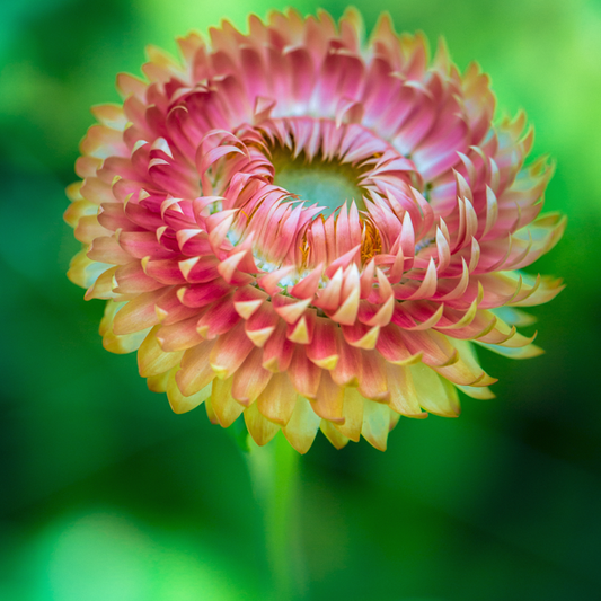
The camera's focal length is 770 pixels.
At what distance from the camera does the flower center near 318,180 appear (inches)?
3.6 inches
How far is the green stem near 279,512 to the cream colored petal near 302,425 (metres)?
0.026 metres
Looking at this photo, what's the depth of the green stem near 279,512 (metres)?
0.096 metres
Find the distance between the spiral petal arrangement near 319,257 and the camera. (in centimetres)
7.9 centimetres
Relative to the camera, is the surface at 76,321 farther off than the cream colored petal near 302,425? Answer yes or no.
yes
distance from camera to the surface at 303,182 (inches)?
3.6 inches
